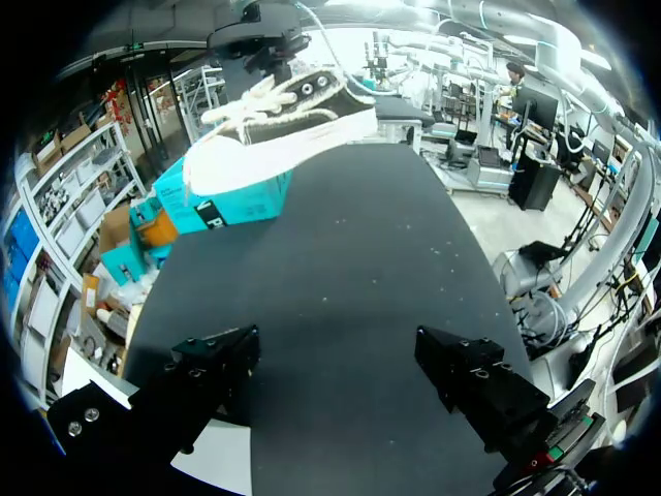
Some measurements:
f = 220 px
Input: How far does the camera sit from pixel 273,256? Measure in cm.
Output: 37.5 centimetres
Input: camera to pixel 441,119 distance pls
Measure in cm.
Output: 254.5 centimetres
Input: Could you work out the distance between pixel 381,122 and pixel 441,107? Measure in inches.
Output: 112.7 inches
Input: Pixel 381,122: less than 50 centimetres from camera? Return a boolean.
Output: False
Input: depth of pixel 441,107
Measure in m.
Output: 2.839 metres
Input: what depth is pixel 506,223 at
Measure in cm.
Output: 142.2 centimetres
